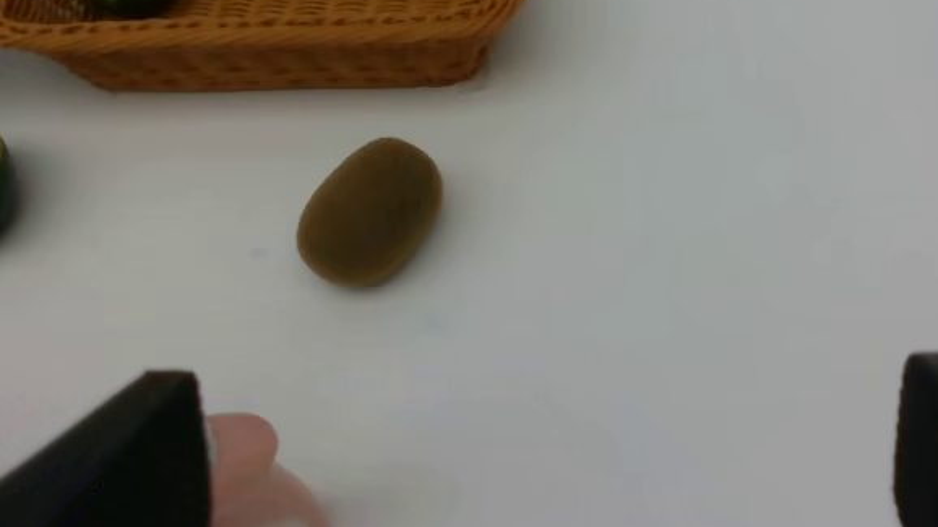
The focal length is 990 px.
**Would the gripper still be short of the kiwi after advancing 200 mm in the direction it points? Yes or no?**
yes

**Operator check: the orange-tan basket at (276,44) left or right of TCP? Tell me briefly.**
Left, no doubt.

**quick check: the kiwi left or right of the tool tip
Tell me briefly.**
Left, I think.

